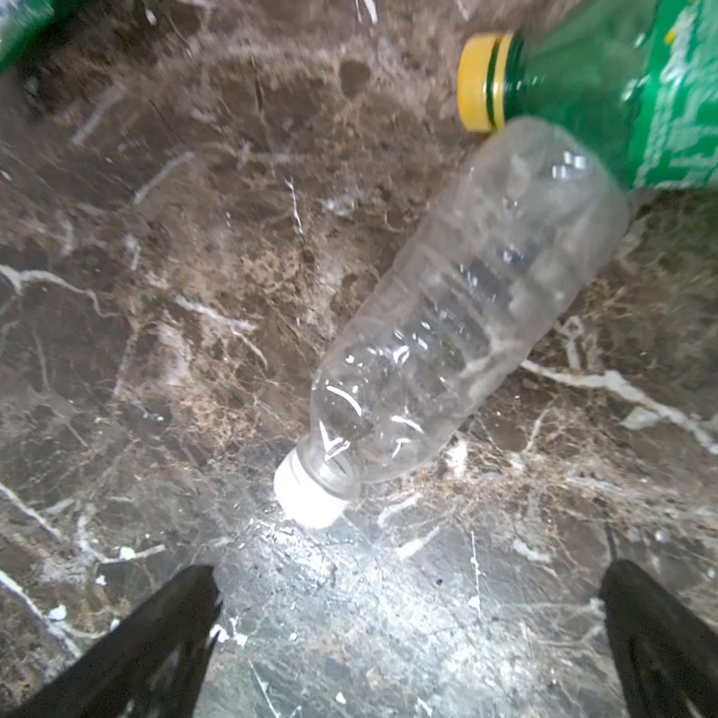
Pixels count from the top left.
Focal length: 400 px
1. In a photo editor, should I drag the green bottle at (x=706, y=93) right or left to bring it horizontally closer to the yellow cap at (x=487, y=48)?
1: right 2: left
2
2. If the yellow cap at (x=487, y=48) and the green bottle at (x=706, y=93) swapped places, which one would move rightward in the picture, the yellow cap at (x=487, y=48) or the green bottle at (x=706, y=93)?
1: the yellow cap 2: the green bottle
1
